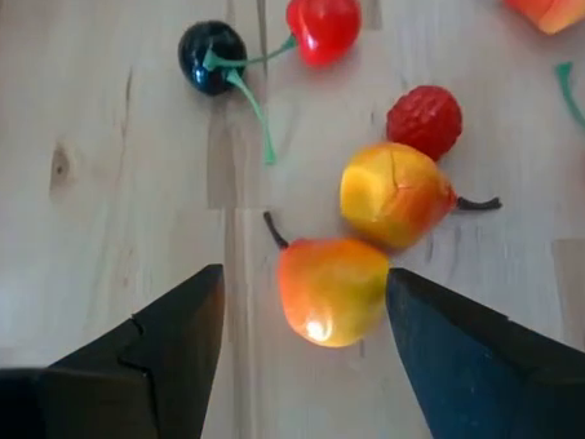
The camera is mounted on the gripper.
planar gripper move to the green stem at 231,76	Left by 2.3cm and up by 4.9cm
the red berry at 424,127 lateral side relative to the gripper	Right
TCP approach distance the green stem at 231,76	5.5cm
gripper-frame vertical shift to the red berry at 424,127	Up by 3.6cm
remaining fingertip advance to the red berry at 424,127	2.9cm
